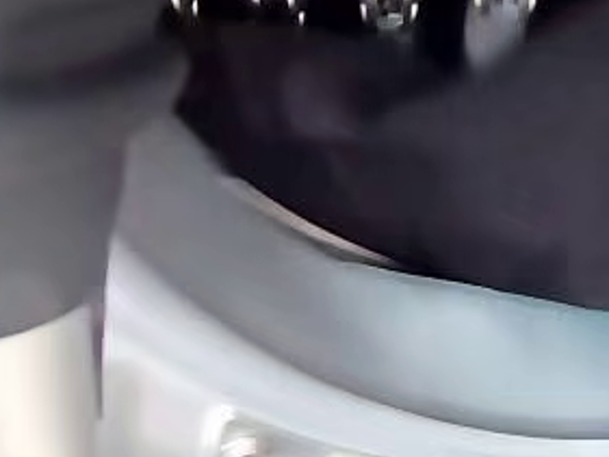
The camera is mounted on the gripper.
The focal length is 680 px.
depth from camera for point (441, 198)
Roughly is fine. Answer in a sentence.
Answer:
Point (441, 198) has a depth from the camera of 13 centimetres.
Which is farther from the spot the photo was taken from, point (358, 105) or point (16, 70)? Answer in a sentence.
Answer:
Checking point (358, 105) against point (16, 70), the farther from the camera turns out to be point (358, 105).
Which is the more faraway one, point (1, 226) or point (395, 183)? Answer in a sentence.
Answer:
Out of point (1, 226) and point (395, 183), the one further from the camera is point (395, 183).
